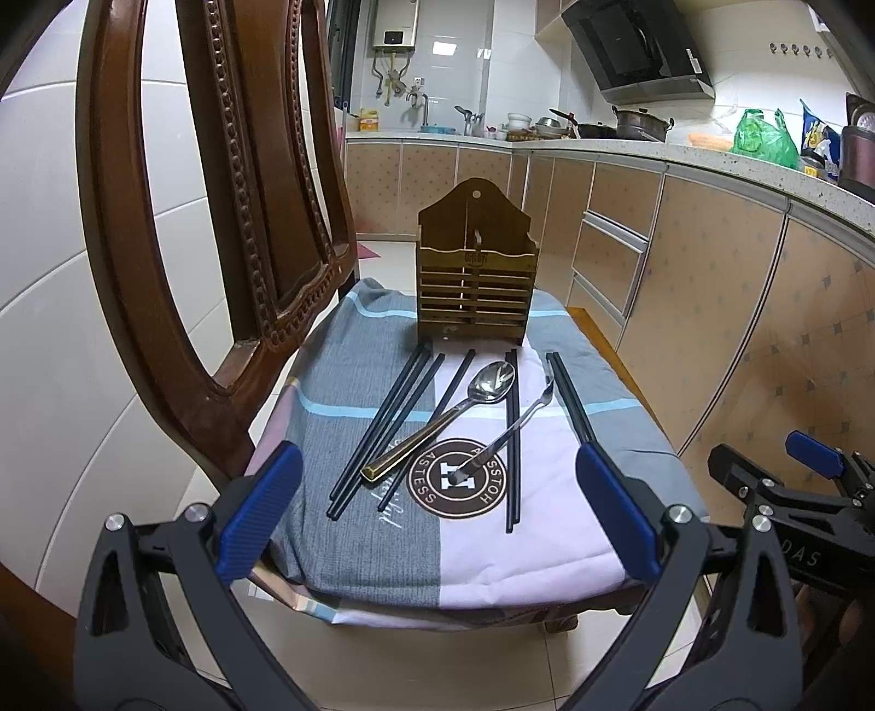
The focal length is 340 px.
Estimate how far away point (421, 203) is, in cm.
217.7
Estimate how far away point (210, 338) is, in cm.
73.9
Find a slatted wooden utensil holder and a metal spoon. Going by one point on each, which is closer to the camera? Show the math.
Slatted wooden utensil holder: pixel (474, 279), depth ≈ 38.1 cm
Metal spoon: pixel (449, 416), depth ≈ 30.8 cm
Comparison: 30.8 < 38.1
Answer: metal spoon
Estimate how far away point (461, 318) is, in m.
0.41
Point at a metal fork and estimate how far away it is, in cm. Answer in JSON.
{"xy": [514, 424], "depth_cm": 30.7}
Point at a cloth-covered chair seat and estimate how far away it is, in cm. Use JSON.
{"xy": [350, 525], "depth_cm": 21.5}
